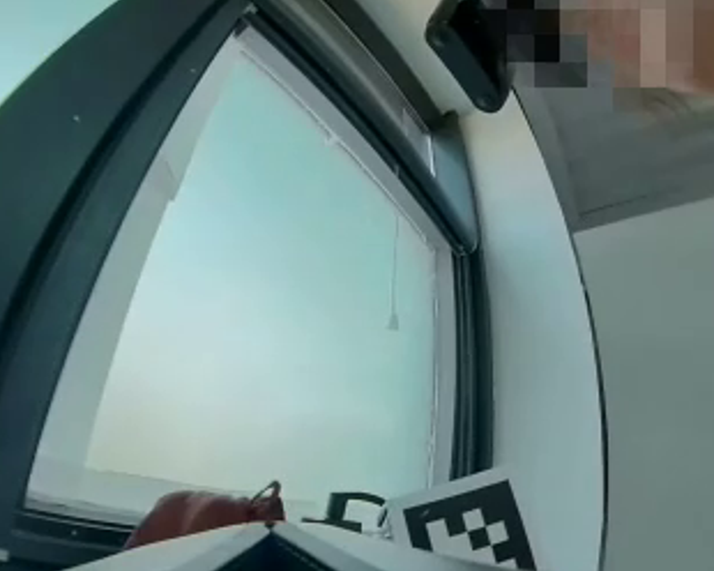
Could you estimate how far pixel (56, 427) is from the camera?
The camera is 20.4cm from pixel (56, 427).
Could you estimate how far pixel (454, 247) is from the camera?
The camera is 100.1cm from pixel (454, 247).
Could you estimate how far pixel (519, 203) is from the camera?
The camera is 112.2cm from pixel (519, 203).
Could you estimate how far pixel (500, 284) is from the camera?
The camera is 100.3cm from pixel (500, 284).
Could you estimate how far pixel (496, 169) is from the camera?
The camera is 123.1cm from pixel (496, 169).
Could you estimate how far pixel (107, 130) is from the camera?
The camera is 21.5cm from pixel (107, 130).
